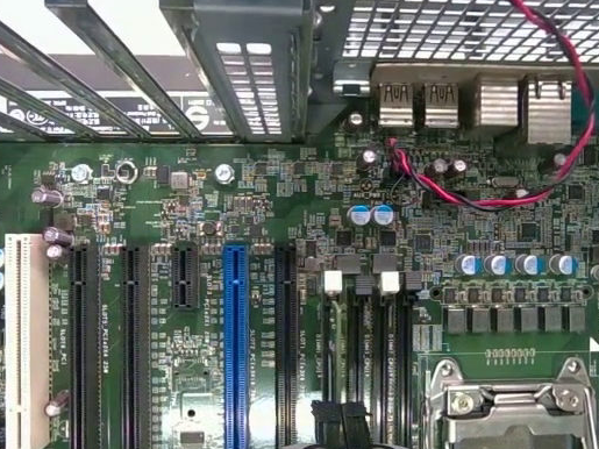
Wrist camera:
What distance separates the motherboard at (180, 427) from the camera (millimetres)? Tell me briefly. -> The motherboard at (180, 427) sits 189 mm from the camera.
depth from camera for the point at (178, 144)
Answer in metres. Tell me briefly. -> The z-distance from the camera to the point at (178, 144) is 0.195 m.
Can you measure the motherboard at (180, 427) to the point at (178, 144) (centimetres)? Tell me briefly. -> Straight-line distance, the motherboard at (180, 427) to the point at (178, 144): 11.8 cm.
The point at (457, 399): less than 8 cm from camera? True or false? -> False.
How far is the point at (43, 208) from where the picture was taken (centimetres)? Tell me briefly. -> The range from the camera to the point at (43, 208) is 19.2 cm.
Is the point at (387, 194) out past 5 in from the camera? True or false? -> True.
